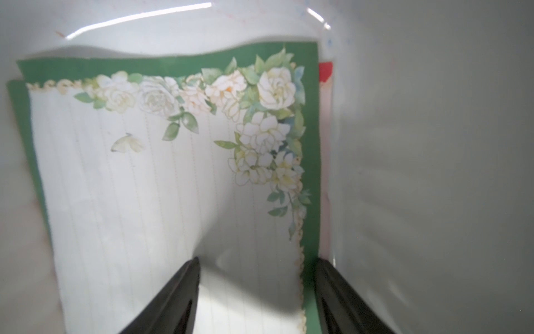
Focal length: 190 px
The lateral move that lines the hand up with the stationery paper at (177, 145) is 3.7 centimetres left.
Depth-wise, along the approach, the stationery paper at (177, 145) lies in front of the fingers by 1.4 centimetres.
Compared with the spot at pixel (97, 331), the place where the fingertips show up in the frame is higher.
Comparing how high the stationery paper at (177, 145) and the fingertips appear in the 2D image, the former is higher.
